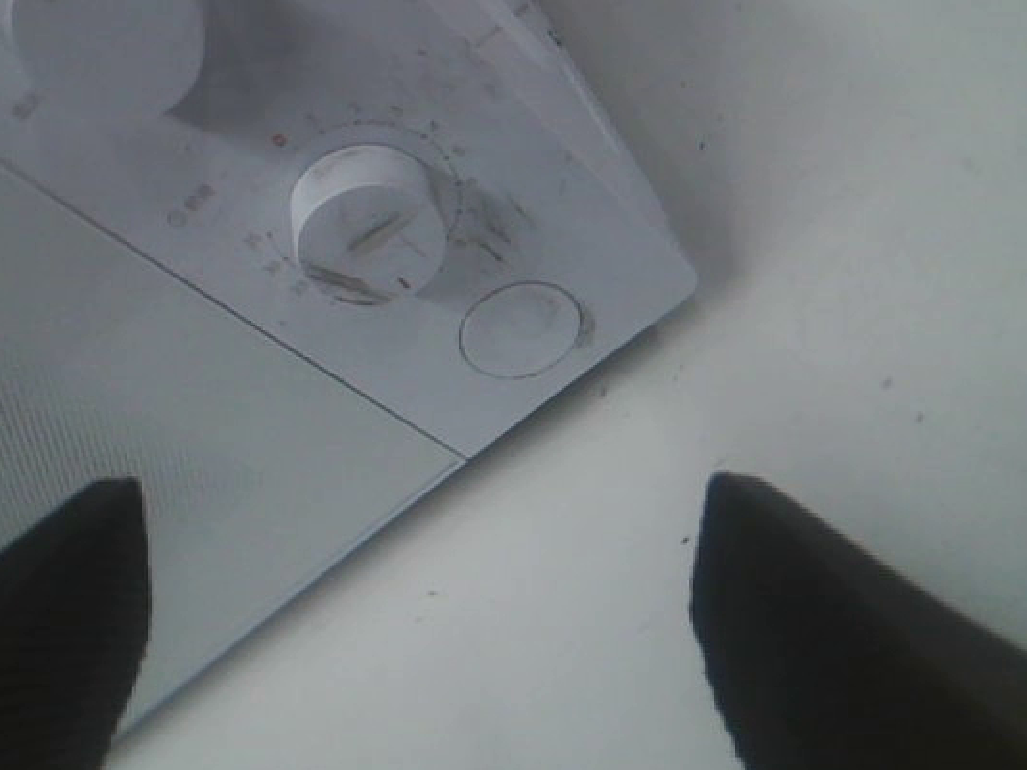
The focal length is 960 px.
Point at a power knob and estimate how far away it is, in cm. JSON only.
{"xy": [369, 229], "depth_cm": 22.2}
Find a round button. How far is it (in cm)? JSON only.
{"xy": [523, 329], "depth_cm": 27.1}
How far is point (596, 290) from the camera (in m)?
0.267
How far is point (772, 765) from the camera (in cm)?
10.0
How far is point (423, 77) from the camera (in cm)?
21.9
